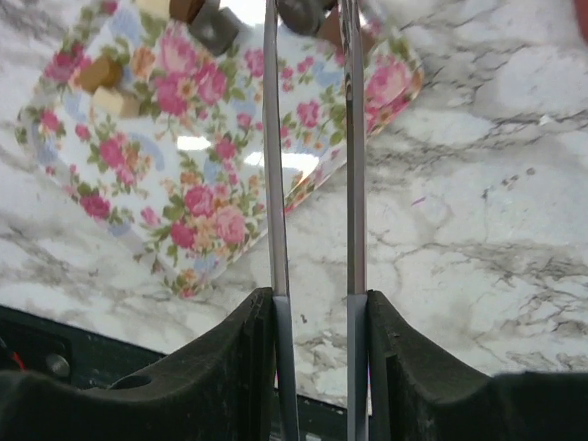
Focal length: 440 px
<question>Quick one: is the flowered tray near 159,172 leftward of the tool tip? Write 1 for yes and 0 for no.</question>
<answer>1</answer>
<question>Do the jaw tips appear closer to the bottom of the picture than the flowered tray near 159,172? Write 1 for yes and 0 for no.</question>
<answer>1</answer>
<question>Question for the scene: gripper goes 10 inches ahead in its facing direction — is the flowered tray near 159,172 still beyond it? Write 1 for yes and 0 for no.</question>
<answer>0</answer>
